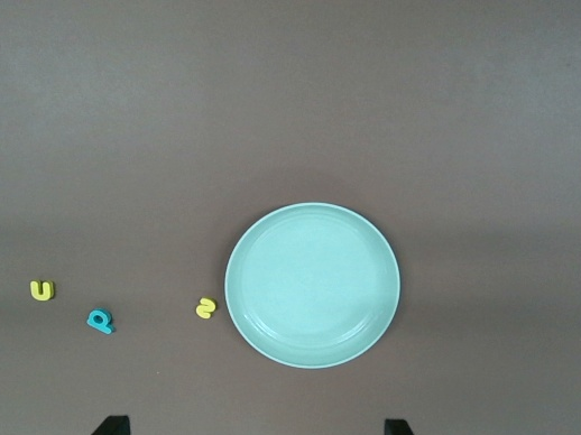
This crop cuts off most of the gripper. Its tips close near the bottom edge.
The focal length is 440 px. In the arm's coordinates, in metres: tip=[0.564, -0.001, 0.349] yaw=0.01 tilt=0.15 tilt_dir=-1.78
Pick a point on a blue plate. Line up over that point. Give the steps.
Blue plate: at (313, 275)
Going straight down, the gripper lands at: (286, 245)
Gap right in the picture ≈ 0.031 m
Gap up in the picture ≈ -0.036 m
Picture right, in the arm's axes = (cos(yaw), sin(yaw)) = (cos(0.01), sin(0.01)) = (1.000, 0.010)
Picture up, in the arm's axes = (-sin(yaw), cos(yaw)) = (-0.010, 1.000)
Move = gap right * picture right + gap up * picture up = 0.031 * (1.000, 0.010) + (-0.036) * (-0.010, 1.000) = (0.031, -0.036) m
New position = tip + move = (0.564, -0.001) + (0.031, -0.036) = (0.595, -0.037) m
Distance to move = sqrt(0.031^2 + (-0.036)^2) = 0.048 m
Lined up before the move (within 0.02 m)? 0.048 >= 0.02, so no
